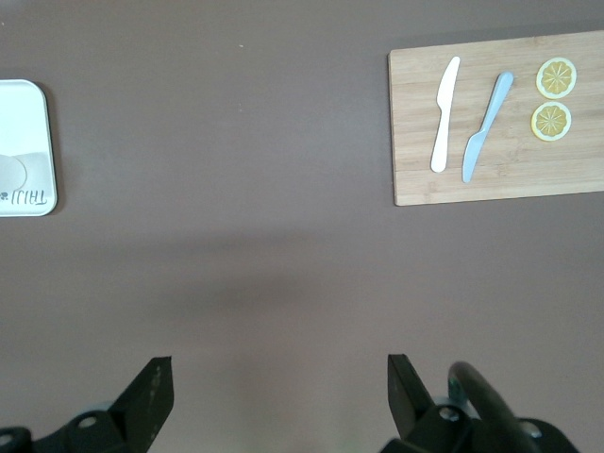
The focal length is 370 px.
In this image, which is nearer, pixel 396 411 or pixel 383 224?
pixel 396 411

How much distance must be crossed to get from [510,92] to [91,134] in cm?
67.3

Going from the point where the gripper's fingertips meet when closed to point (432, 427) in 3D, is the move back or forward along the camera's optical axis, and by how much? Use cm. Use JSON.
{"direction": "back", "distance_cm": 6.2}

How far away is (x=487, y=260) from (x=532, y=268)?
0.251ft

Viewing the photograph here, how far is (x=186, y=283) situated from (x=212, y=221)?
0.119m

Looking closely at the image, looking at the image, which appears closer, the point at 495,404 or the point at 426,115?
the point at 495,404

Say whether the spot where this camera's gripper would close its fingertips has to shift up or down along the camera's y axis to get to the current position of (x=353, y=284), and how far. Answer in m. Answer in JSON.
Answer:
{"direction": "down", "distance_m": 0.036}

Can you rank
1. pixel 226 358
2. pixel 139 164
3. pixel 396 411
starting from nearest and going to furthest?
pixel 396 411 < pixel 139 164 < pixel 226 358

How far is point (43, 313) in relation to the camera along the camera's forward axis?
647 mm

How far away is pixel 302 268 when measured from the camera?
0.616 metres

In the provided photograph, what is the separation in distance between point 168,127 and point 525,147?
570mm

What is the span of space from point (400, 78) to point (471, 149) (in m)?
0.156

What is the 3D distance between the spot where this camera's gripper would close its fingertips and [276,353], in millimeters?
503

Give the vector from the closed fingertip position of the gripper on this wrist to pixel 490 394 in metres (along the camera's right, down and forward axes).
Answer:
(0.069, -0.007, -0.050)

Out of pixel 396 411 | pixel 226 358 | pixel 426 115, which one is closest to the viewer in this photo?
pixel 396 411

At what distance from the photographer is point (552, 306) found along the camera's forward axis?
0.608m

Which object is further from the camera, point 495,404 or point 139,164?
point 139,164

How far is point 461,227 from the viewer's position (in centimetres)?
59.6

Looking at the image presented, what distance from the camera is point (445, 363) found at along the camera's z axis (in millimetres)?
630

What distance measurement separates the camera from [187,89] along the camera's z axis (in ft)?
1.912

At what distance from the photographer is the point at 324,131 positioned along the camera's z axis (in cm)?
58.4

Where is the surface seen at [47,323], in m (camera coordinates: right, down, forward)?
(-0.461, 0.171, 0.649)

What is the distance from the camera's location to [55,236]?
0.626 m

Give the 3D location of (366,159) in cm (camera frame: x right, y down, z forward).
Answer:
(10.0, -10.9, 58.7)

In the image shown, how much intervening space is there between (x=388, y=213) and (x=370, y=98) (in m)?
0.185

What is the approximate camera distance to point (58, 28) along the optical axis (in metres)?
0.577

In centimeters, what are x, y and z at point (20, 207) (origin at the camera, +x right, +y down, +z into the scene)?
(-48.4, -3.6, 61.7)
